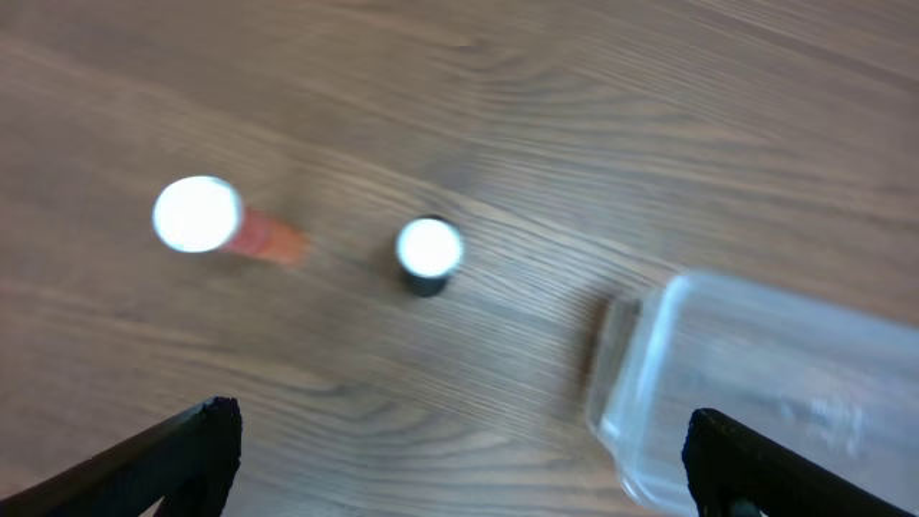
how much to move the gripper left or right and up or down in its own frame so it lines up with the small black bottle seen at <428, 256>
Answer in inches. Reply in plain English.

The gripper should go 0.6 in to the left and 1.2 in down.

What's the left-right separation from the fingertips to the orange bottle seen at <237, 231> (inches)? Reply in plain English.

4.1 in to the left, approximately.

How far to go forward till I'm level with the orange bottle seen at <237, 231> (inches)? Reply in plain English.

5.1 in in the pointing direction.

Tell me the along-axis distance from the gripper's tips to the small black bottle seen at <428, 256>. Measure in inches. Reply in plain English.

5.7 in forward.

